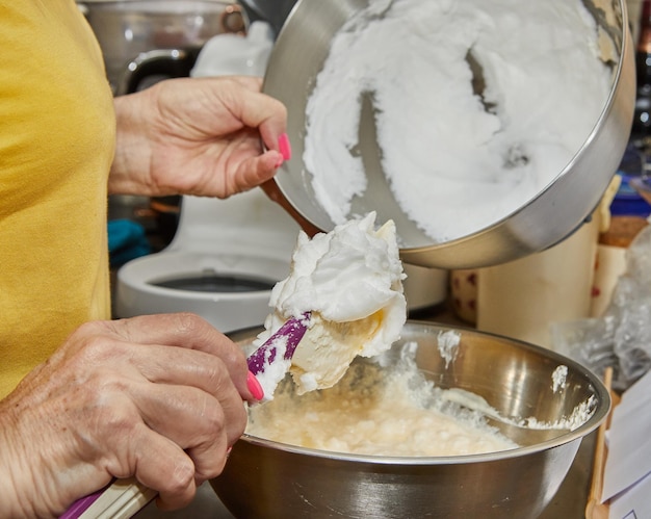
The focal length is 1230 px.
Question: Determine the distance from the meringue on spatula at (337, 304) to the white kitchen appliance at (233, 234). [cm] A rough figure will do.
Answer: Around 50 cm.

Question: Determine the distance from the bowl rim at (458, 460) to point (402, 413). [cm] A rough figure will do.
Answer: Around 21 cm.

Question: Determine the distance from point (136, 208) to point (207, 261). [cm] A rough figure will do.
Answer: Around 41 cm.

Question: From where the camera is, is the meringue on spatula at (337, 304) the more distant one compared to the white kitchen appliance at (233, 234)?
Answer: No.

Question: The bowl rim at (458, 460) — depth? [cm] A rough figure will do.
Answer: Around 77 cm.

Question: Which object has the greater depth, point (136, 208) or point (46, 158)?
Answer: Point (136, 208).

